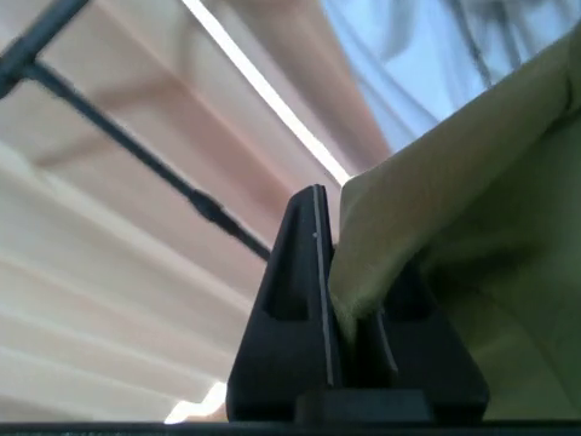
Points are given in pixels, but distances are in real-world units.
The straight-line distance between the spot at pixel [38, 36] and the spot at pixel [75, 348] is 98.3 centimeters.
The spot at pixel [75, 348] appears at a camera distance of 115.9 centimeters.
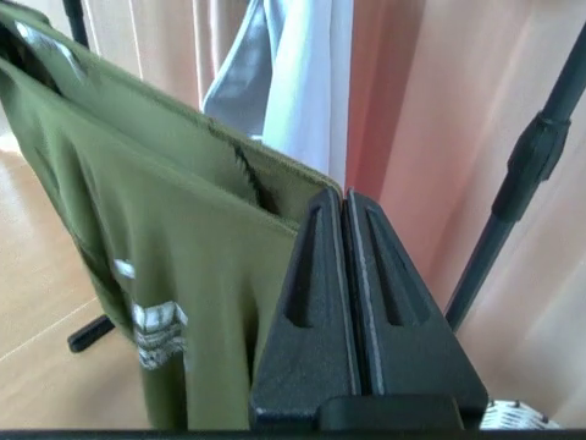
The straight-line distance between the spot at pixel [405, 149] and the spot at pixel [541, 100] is 17.4 centimeters.
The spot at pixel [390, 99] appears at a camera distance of 53.3 centimeters.
